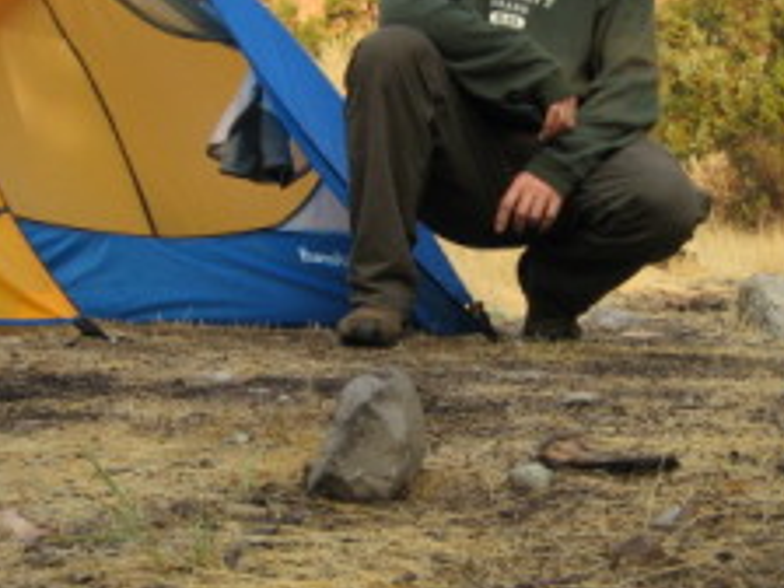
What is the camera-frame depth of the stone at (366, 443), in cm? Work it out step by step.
Edge pixels: (367, 371), (367, 502)
Real size across the line of sight ≈ 17.0 cm
Size in the image = 502 - 371 = 131 px
Focal length ≈ 1420 px
Distance from the camera = focal length × real size / size in the image = 1420 × 17.0 / 131 = 184.3 cm
